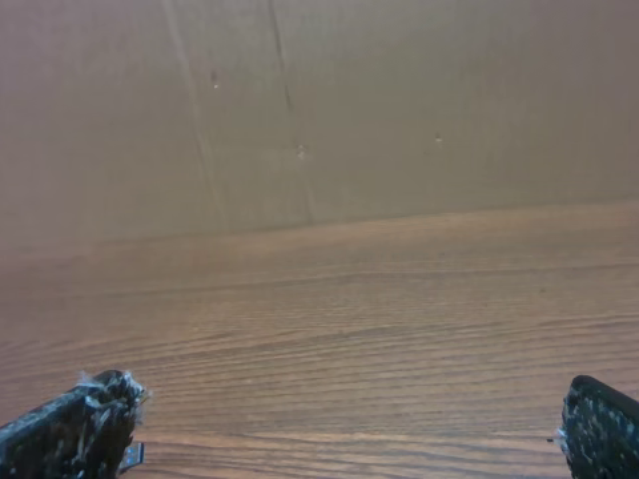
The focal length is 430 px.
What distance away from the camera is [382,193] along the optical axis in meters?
0.619

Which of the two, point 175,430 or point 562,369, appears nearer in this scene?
point 562,369

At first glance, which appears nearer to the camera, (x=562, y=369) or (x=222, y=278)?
(x=562, y=369)

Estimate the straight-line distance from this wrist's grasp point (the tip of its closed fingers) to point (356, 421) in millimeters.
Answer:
242

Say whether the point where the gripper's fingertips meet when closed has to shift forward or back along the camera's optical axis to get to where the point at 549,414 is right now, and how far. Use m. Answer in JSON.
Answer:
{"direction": "forward", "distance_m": 0.189}

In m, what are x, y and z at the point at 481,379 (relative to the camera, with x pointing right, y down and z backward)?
(0.125, 0.109, -0.324)

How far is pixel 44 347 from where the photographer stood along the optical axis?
1.613 ft

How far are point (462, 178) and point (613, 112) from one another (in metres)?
0.202

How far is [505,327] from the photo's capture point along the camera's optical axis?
0.371 m

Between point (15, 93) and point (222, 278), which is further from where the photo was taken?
point (15, 93)

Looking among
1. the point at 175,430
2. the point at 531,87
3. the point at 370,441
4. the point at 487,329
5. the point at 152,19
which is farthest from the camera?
the point at 152,19

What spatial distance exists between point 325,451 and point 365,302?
0.578ft

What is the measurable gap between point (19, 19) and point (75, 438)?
2.433 ft

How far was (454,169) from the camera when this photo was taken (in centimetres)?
58.4

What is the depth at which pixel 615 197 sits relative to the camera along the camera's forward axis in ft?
1.812

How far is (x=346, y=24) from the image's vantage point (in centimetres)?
53.8

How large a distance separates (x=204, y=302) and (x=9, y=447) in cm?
45.7

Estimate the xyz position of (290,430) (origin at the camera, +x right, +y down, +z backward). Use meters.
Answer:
(-0.020, 0.141, -0.321)

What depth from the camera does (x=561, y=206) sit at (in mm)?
558

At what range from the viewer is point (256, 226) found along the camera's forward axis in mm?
686

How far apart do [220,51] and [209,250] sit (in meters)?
0.276

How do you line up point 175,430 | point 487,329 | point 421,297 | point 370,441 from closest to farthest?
1. point 370,441
2. point 175,430
3. point 487,329
4. point 421,297

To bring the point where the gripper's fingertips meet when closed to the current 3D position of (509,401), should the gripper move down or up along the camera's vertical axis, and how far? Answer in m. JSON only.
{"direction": "down", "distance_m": 0.083}

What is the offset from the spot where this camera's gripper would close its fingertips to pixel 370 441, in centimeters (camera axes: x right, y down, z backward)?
(2.8, 10.5, -20.3)

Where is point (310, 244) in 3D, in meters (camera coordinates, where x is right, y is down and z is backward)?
(-0.011, 0.006, -0.601)

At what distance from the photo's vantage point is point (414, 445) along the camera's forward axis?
0.287m

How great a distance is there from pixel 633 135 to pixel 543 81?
0.137 metres
